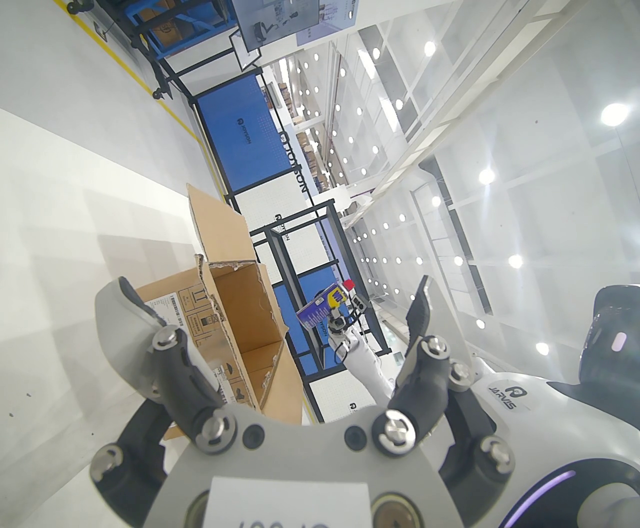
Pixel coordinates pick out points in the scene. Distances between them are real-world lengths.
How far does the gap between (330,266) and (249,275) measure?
2.776 meters

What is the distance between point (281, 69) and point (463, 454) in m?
5.355

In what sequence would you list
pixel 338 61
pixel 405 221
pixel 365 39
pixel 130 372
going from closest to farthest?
pixel 130 372 → pixel 365 39 → pixel 338 61 → pixel 405 221

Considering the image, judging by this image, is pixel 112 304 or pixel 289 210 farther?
pixel 289 210

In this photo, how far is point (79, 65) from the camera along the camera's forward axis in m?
1.305

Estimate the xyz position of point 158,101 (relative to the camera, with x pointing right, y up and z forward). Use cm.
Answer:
(-148.9, 168.1, 230.1)

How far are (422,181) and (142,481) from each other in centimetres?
604.9

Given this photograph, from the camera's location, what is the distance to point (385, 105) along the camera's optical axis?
4580 millimetres

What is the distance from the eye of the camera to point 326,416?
3447 millimetres

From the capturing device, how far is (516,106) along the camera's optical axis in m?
3.306

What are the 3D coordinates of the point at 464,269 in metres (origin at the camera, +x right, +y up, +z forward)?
(3.358, -0.017, 4.979)

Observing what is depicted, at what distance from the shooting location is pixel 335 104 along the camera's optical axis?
536.2 cm

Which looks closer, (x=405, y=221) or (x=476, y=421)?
(x=476, y=421)

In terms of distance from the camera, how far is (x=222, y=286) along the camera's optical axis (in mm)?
597

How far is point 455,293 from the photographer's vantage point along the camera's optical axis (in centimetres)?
541.4

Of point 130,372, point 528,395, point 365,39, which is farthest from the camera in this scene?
point 365,39

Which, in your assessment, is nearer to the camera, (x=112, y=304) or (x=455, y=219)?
(x=112, y=304)

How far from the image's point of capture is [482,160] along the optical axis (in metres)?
4.023

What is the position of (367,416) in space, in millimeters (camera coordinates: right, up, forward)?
(16, -39, 62)

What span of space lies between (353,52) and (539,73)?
2942mm

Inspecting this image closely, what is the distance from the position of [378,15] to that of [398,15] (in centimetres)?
33.2

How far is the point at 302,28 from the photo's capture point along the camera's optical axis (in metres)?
2.390

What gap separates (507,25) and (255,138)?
3552 millimetres
